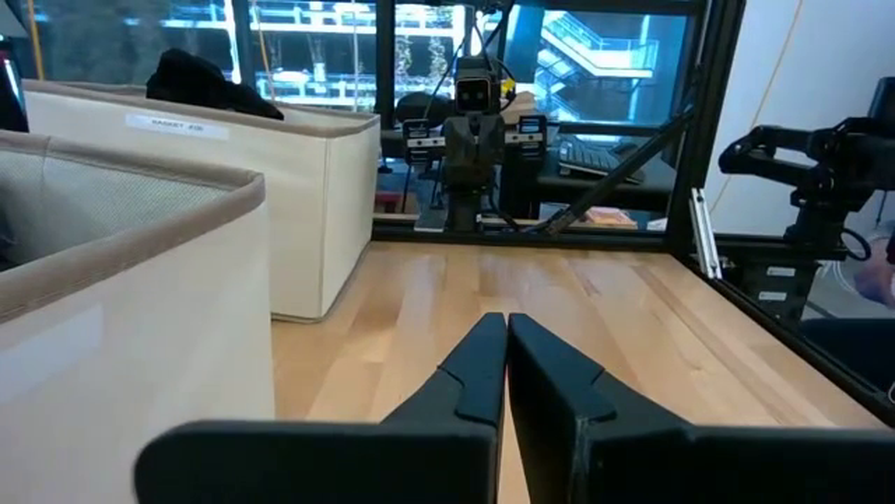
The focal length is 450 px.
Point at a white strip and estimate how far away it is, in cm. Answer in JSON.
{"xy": [48, 354], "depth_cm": 10.6}
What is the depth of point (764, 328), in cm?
55.0
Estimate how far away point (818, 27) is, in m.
2.337
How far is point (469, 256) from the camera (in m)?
0.735
